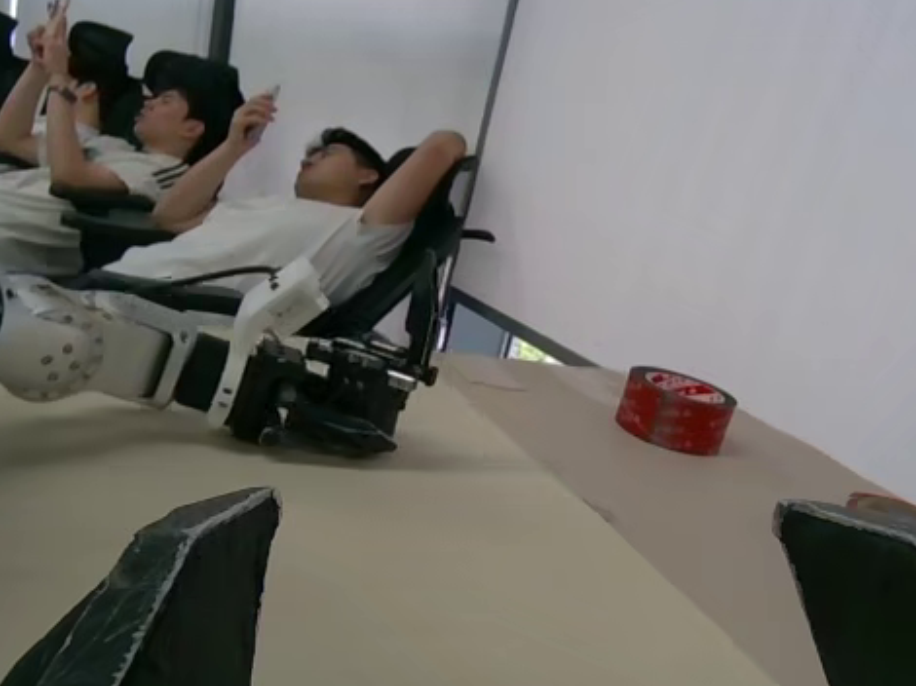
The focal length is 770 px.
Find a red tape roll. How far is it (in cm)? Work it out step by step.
Location: (677, 408)
Endpoints: (623, 394), (725, 428)
Span in pixels = sqrt((725 - 623)^2 + (428 - 394)^2) = 108 px
True span ≈ 9.9 cm
Depth = focal length * true span / span in pixels = 770 * 9.9 / 108 = 70.6 cm
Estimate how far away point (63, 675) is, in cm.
6.1
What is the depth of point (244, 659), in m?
0.089
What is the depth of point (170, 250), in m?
1.298
